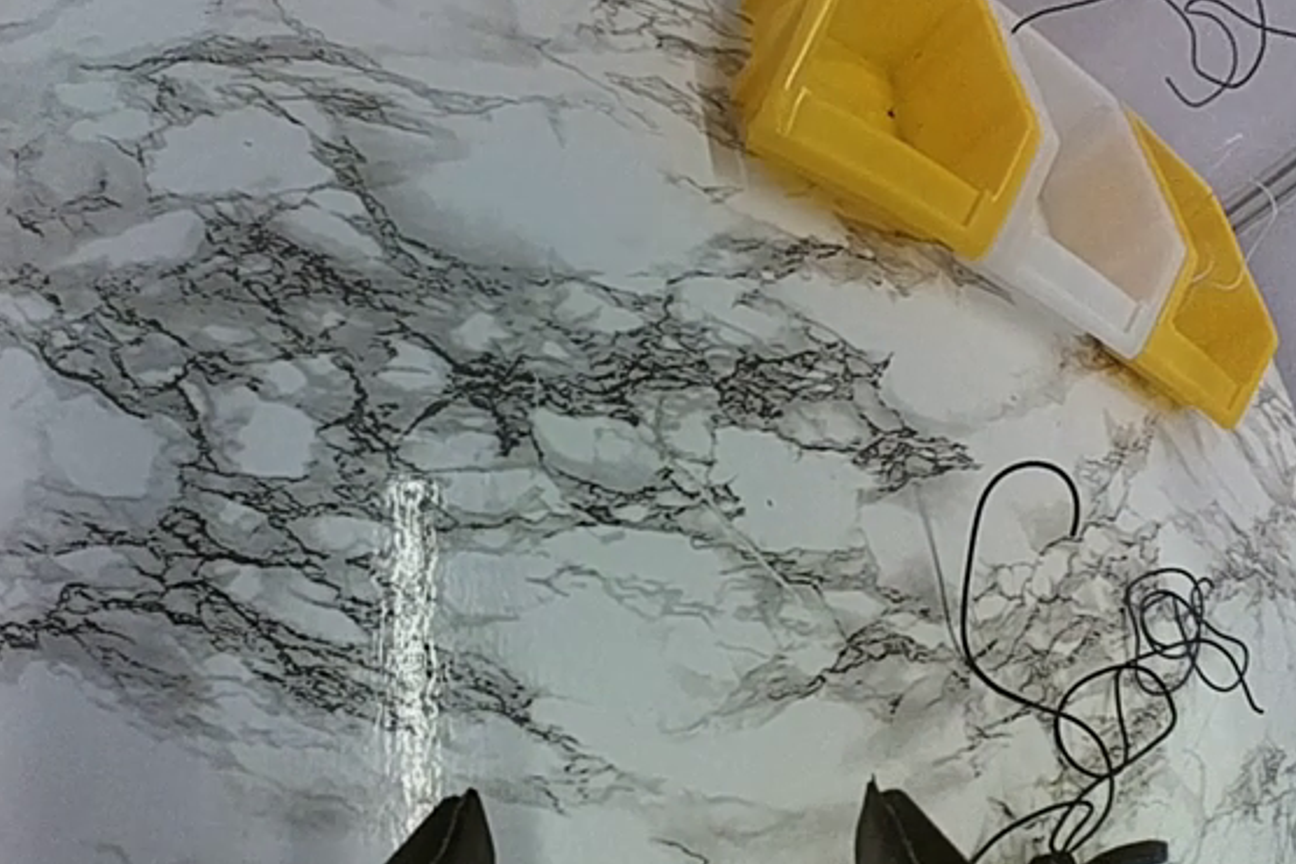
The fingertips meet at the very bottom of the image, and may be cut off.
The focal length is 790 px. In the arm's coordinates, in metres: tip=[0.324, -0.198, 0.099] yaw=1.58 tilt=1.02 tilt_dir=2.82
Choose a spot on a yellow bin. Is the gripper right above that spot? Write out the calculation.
Yellow bin: at (877, 85)
Going straight down, the gripper lands at: (492, 824)
Error right in the image ≈ 0.180 m
Error up in the image ≈ 0.369 m
Image right, in the arm's axes = (cos(yaw), sin(yaw)) = (cos(1.58), sin(1.58)) = (-0.009, 1.000)
Image up, in the arm's axes = (-sin(yaw), cos(yaw)) = (-1.000, -0.009)
Move = error right × image right + error up × image up = 0.180 × (-0.009, 1.000) + 0.369 × (-1.000, -0.009) = (-0.371, 0.177) m
Target = tip + move = (0.324, -0.198) + (-0.371, 0.177) = (-0.047, -0.021) m
Length of the move = √((-0.371)² + 0.177²) = 0.411 m
Lined up (within 0.02 m)? 0.411 ≥ 0.02, so no
